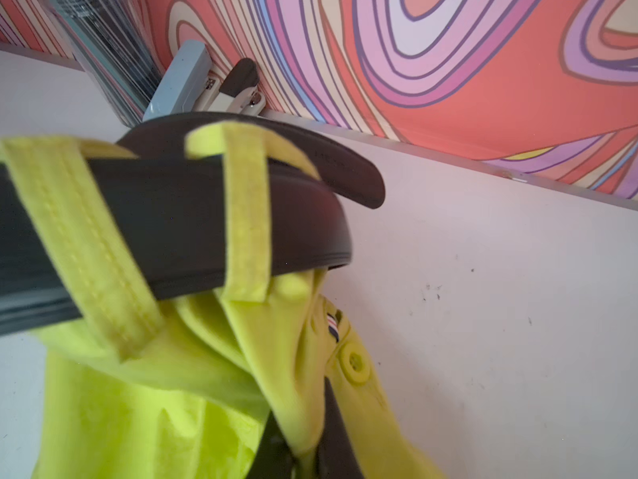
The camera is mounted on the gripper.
Depth estimate for the surface at [227, 31], please.
a) 22.2 inches
b) 9.2 inches
c) 5.9 inches
d) 14.3 inches
d
Depth estimate for the surface at [605, 397], please.
a) 2.4 inches
b) 6.6 inches
c) 11.0 inches
d) 4.0 inches
c
Depth estimate for the surface at [363, 50], please.
a) 13.6 inches
b) 20.1 inches
a
Depth estimate for the surface at [288, 435], please.
a) 2.7 inches
b) 4.4 inches
c) 1.7 inches
d) 7.0 inches
a
